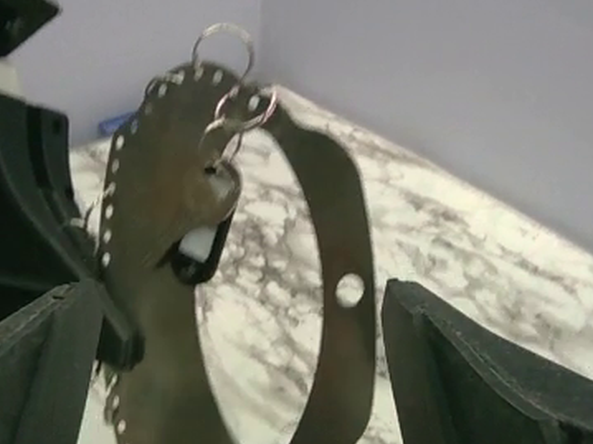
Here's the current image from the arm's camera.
What depth would a depth sensor at the camera report for the point at (x=425, y=14)?

approximately 33 inches

Determine whether the point at (x=73, y=271) or the point at (x=532, y=271) is closer to the camera.

the point at (x=73, y=271)

Tell me how far into the scene the point at (x=512, y=274) sits, measured from the camera.

approximately 29 inches

What's the z-distance of the point at (x=557, y=25) from the camera?

approximately 28 inches

